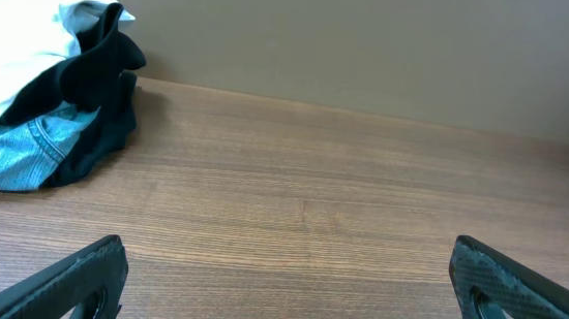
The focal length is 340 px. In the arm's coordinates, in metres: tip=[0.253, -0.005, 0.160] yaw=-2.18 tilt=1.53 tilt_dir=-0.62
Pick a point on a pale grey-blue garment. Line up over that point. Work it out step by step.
Pale grey-blue garment: pixel (11, 155)
Going straight down, the gripper lands: below the image
Error right in the image ≈ -0.227 m
Error up in the image ≈ 0.184 m
Image right, in the arm's axes = (cos(yaw), sin(yaw)) = (cos(-2.18), sin(-2.18)) = (-0.572, -0.820)
Image up, in the arm's axes = (-sin(yaw), cos(yaw)) = (0.820, -0.572)
Move = error right × image right + error up × image up = -0.227 × (-0.572, -0.820) + 0.184 × (0.820, -0.572) = (0.281, 0.081) m
Goal = tip + move = (0.253, -0.005) + (0.281, 0.081) = (0.534, 0.076) m
Length of the move = √(0.281² + 0.081²) = 0.292 m
Lined up to begin with (within 0.02 m)? 0.292 ≥ 0.02, so no
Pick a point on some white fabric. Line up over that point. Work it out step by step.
White fabric: pixel (20, 26)
Going straight down, the gripper lands: below the image
Error right in the image ≈ -0.262 m
Error up in the image ≈ 0.269 m
Image right, in the arm's axes = (cos(yaw), sin(yaw)) = (cos(-2.18), sin(-2.18)) = (-0.572, -0.820)
Image up, in the arm's axes = (-sin(yaw), cos(yaw)) = (0.820, -0.572)
Move = error right × image right + error up × image up = -0.262 × (-0.572, -0.820) + 0.269 × (0.820, -0.572) = (0.370, 0.061) m
Goal = tip + move = (0.253, -0.005) + (0.370, 0.061) = (0.623, 0.056) m
Length of the move = √(0.370² + 0.061²) = 0.375 m
Lined up to begin with (within 0.02 m)? 0.375 ≥ 0.02, so no
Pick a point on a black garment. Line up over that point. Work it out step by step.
Black garment: pixel (76, 82)
Going straight down, the gripper lands: below the image
Error right in the image ≈ -0.216 m
Error up in the image ≈ 0.273 m
Image right, in the arm's axes = (cos(yaw), sin(yaw)) = (cos(-2.18), sin(-2.18)) = (-0.572, -0.820)
Image up, in the arm's axes = (-sin(yaw), cos(yaw)) = (0.820, -0.572)
Move = error right × image right + error up × image up = -0.216 × (-0.572, -0.820) + 0.273 × (0.820, -0.572) = (0.347, 0.021) m
Goal = tip + move = (0.253, -0.005) + (0.347, 0.021) = (0.600, 0.016) m
Length of the move = √(0.347² + 0.021²) = 0.348 m
Lined up to begin with (within 0.02 m)? 0.348 ≥ 0.02, so no
